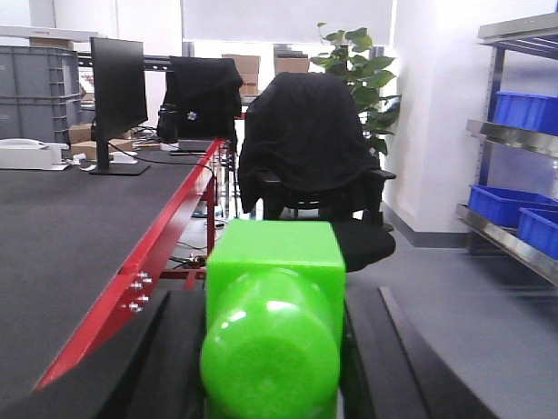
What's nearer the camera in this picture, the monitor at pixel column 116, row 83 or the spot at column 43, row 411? the spot at column 43, row 411
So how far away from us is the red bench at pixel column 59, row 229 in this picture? approximately 1.04 m
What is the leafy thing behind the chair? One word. Plant
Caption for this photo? Gripper view of a workshop room
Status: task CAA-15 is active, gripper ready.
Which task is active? Task CAA-15
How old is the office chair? I can't tell the chair's age from a photo.
